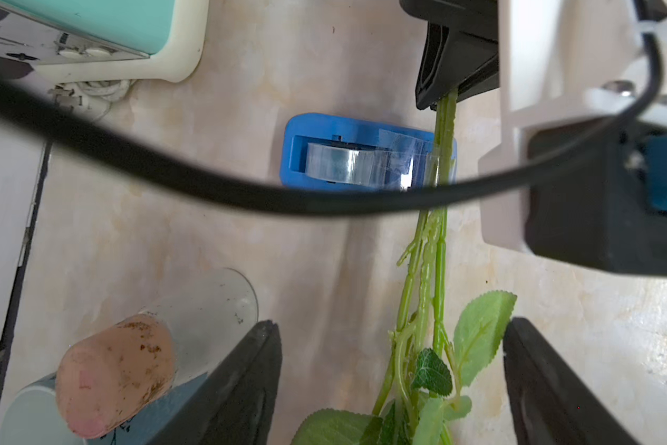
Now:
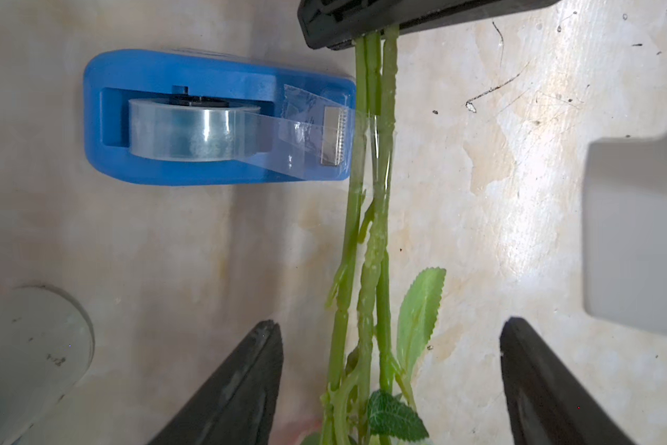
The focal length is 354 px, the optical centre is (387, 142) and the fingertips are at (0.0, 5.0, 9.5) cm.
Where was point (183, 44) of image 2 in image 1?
[340, 110]
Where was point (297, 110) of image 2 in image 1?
[400, 149]
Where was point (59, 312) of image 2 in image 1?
[243, 288]
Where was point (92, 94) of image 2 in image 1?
[288, 138]
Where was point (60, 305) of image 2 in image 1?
[244, 284]
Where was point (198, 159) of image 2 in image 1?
[341, 181]
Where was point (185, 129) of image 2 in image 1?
[336, 162]
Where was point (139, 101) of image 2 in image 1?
[313, 143]
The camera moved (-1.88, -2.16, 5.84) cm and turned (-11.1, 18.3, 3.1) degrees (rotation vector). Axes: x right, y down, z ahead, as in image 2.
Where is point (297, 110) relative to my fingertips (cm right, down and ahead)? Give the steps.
In image 1: (400, 149)
Lens distortion: small, but non-square pixels can throw off triangulation
Depth: about 16.6 cm
Right of the camera = (x - centre x) * depth / focal length = (297 - 387) * 16.6 / 354 = -4.2 cm
Down from the camera = (y - centre y) * depth / focal length = (110 - 142) * 16.6 / 354 = -1.5 cm
Offset = (right, down, depth) - fingertips = (-4.2, -1.5, 16.6) - (0.0, 5.0, 9.5) = (-4.2, -6.5, 7.1) cm
Would the fingertips close on that exact spot? no
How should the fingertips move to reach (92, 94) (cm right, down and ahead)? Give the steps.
In image 1: (288, 138)
Lens distortion: small
Without the rotation = (288, 138) rotated by (11.1, -18.3, -3.1) degrees = (142, 71)
Disparity in x = 142 - 92 = 50 px
Pixels from centre = 142 - 387 = -245 px
Depth = (focal length * move right - pixels from centre * move ahead) / disparity = (354 * (-1.88) - (-245) * 5.84) / 50 = (-665.52 - (-1430.8)) / 50 = 765.28 / 50 = 15.3 cm
Right of the camera: about -12.8 cm
Down from the camera: about -1.9 cm
Offset = (right, down, depth) - fingertips = (-12.8, -1.9, 15.3) - (0.0, 5.0, 9.5) = (-12.8, -6.9, 5.8) cm
Would the fingertips close on that exact spot? no
